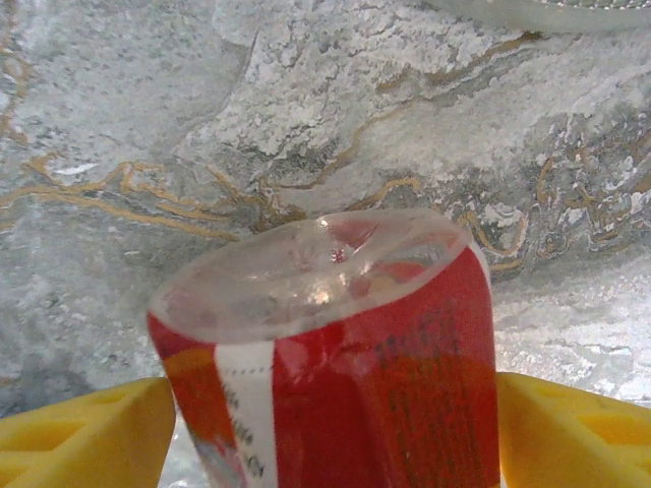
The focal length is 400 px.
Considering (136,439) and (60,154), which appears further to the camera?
(60,154)

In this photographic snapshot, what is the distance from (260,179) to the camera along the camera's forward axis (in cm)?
10.9

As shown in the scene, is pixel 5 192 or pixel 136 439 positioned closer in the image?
pixel 136 439

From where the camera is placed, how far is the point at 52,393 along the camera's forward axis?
11.5cm

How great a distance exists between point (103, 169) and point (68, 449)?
71mm

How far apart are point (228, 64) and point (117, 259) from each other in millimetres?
61

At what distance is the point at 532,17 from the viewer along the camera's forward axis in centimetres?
10.5

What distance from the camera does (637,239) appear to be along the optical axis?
0.399ft

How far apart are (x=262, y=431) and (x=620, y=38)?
0.137 metres

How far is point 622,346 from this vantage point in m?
0.128

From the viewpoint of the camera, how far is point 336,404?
0.233 feet

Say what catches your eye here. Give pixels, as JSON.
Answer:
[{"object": "clear red-labelled bottle", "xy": [336, 346]}]

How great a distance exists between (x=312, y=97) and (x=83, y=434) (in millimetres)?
90

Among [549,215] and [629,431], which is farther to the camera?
[549,215]

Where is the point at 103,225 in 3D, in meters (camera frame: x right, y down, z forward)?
(-0.061, -0.005, 0.108)

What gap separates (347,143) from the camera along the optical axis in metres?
0.109

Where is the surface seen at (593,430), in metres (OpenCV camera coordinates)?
(0.047, 0.033, 0.070)

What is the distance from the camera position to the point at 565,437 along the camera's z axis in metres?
0.065
